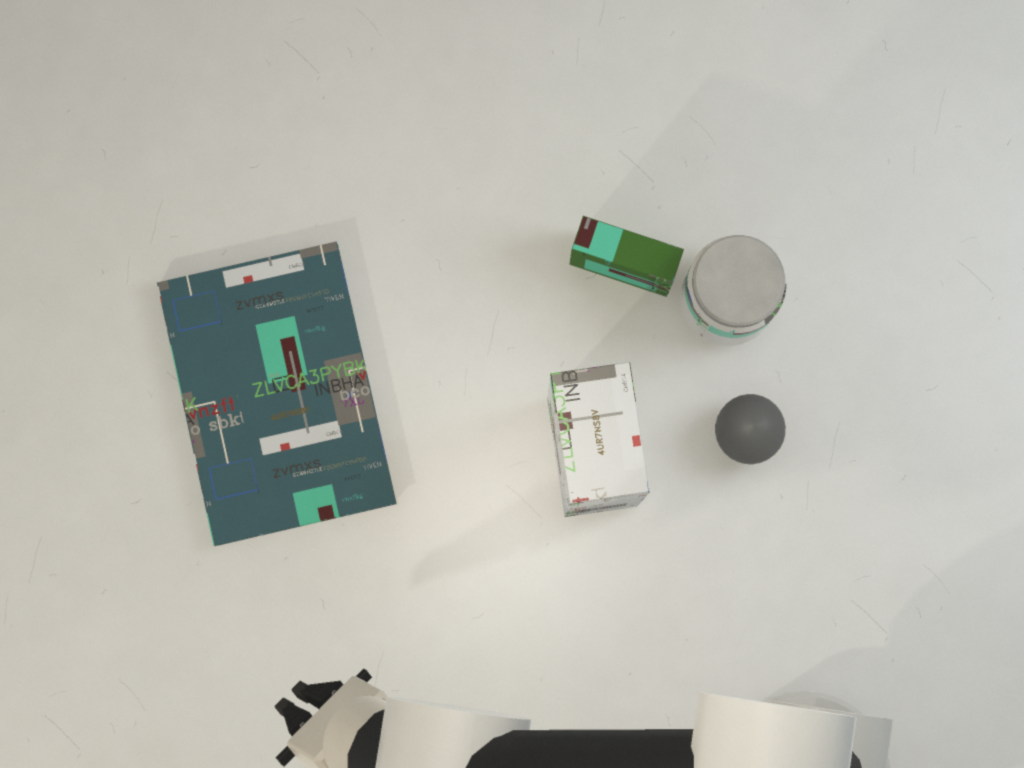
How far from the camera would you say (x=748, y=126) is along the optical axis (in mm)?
1803

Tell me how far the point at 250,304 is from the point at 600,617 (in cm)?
38.4

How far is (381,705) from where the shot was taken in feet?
5.11

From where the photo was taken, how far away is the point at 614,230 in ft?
5.65

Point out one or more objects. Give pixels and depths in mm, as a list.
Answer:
- jar (733, 290): 1686 mm

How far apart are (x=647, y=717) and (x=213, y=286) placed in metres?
0.50

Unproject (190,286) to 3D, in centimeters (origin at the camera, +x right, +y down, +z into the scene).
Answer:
(-26.4, -8.0, 177.5)

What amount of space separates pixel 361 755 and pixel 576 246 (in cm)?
45.2

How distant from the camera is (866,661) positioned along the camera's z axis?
1.75 meters

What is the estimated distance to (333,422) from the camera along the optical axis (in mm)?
1761

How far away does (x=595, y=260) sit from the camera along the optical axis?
1.73 metres

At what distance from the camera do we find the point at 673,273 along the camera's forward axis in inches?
67.59

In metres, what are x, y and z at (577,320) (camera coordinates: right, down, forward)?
(0.054, -0.052, 1.784)

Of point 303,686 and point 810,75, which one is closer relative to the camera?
point 303,686

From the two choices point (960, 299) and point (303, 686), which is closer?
point (303, 686)

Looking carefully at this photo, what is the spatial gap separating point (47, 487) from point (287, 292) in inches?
9.95

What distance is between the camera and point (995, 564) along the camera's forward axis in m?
1.76
